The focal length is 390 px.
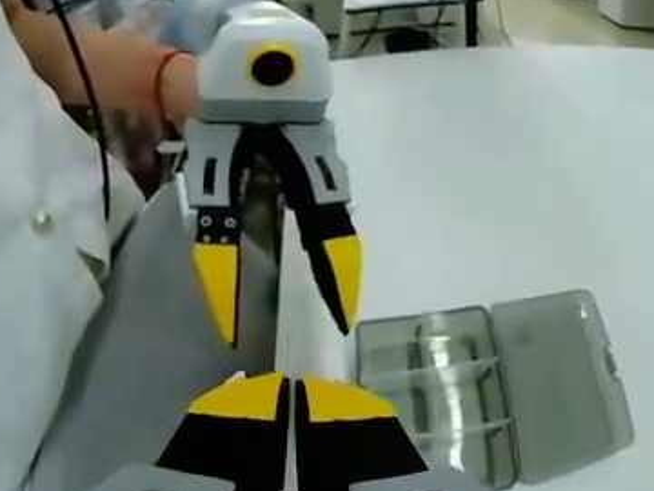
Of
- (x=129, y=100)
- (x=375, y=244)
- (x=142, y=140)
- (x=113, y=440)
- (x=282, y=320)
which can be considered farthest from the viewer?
(x=142, y=140)

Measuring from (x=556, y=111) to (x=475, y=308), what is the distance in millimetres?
443

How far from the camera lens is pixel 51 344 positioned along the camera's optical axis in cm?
17.9

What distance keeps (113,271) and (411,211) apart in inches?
13.08

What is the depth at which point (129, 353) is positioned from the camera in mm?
262

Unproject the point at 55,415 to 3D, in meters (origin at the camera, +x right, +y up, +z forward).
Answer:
(-0.178, -0.122, 0.194)

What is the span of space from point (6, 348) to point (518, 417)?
35.2 cm

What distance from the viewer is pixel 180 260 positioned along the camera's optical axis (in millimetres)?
322

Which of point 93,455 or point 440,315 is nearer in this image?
point 93,455

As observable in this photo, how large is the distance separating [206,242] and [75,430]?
174 millimetres

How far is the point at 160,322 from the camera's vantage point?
0.294 metres

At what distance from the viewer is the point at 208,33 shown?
0.182 metres

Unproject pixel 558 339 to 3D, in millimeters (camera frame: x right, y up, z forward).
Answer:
(211, -89, 297)

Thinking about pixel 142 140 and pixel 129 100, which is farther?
pixel 142 140

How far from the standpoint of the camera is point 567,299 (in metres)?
0.315

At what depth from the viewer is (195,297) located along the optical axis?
331 mm

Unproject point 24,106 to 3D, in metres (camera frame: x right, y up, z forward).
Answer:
(-0.191, 0.084, 0.176)

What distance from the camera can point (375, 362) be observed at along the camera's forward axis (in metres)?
0.343

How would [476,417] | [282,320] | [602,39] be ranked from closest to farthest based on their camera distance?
1. [476,417]
2. [282,320]
3. [602,39]

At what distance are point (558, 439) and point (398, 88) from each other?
0.598 m

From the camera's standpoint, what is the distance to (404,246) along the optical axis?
42.3 cm

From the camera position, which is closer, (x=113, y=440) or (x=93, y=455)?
(x=93, y=455)

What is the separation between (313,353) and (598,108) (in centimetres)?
63.1
